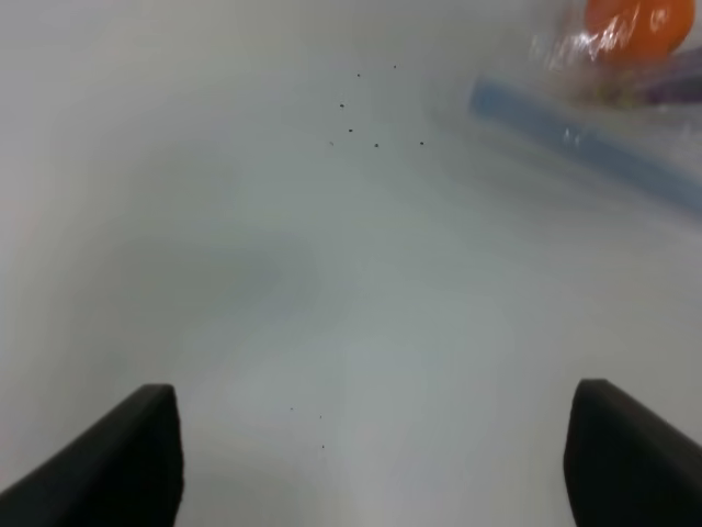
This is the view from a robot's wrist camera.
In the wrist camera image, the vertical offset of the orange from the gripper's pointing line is 5.1 cm up.
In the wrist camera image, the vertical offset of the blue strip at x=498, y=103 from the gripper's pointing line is 0.9 cm up.
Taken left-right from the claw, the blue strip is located 8.3 cm to the right.
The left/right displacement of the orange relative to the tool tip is 15.0 cm to the right.
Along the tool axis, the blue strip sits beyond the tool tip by 30.4 cm.
